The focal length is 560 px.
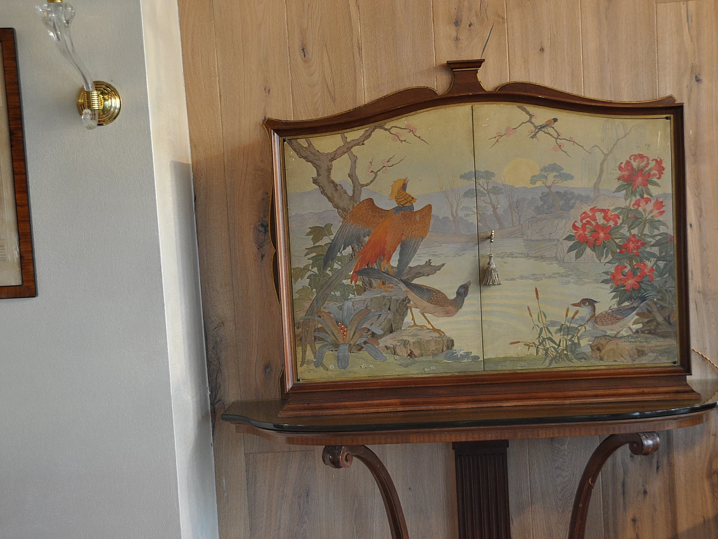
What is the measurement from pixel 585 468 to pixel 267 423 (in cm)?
84

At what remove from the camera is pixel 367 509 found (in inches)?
65.7

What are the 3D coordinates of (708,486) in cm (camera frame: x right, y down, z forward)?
(101, 63, 159)

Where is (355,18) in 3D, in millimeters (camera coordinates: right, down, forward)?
(-10, -724, 1614)

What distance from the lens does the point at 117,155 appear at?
1386 millimetres

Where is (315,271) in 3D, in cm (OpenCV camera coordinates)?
(-12, 1, 151)

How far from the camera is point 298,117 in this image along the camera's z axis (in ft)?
5.38

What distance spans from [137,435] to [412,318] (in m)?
0.75

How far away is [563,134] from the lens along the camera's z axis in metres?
1.46

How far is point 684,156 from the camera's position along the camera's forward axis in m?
1.43

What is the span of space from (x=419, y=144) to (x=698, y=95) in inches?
32.0

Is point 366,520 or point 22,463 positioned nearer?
point 22,463

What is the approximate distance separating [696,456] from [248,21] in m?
1.80

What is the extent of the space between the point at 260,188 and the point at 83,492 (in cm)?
91

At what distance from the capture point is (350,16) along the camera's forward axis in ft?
5.29

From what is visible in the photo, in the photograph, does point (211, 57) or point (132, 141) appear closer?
point (132, 141)

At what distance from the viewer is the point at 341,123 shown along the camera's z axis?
4.91 ft

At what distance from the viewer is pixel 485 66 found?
159 cm

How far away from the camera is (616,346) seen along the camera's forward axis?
4.81 ft

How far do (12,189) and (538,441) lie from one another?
155cm
